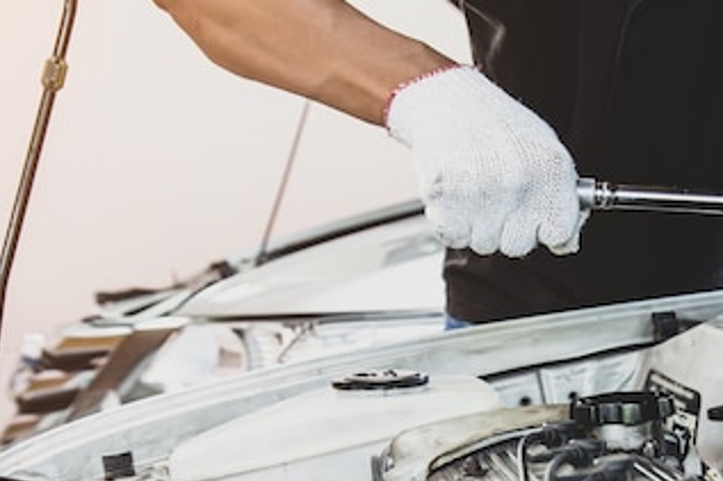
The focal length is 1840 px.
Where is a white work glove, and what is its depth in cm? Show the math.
Position in the image: (486, 165)
Edges: (407, 83), (569, 251)
Span in the image = sqrt((569 - 407)**2 + (251 - 83)**2) = 233 px
Actual span ~ 15.5 cm
Depth = focal length * actual span / span in the image = 1840 * 15.5 / 233 = 122.4 cm
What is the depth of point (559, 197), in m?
1.231
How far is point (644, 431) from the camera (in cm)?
118.0
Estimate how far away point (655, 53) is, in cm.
150.7
